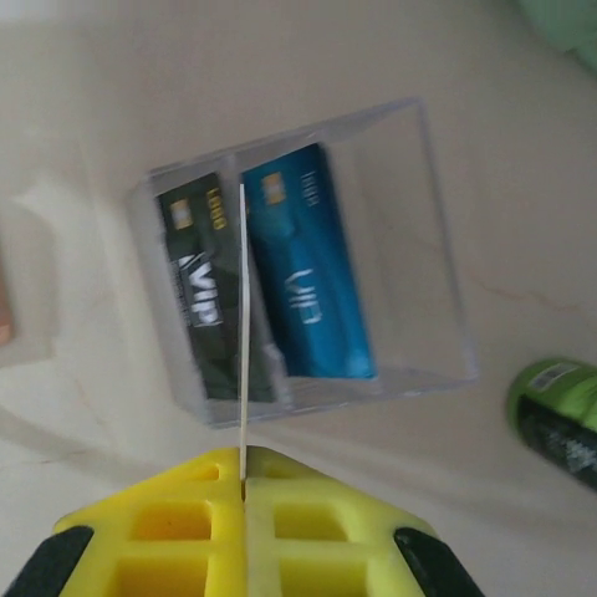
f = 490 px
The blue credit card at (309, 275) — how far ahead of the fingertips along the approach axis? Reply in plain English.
Roughly 10.0 centimeters ahead of the tips.
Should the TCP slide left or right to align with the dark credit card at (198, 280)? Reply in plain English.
Going by the photo, left.
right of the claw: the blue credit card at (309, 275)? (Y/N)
Y
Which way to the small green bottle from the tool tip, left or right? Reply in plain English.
Confirmed: right.
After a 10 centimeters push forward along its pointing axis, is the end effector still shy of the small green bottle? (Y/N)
N
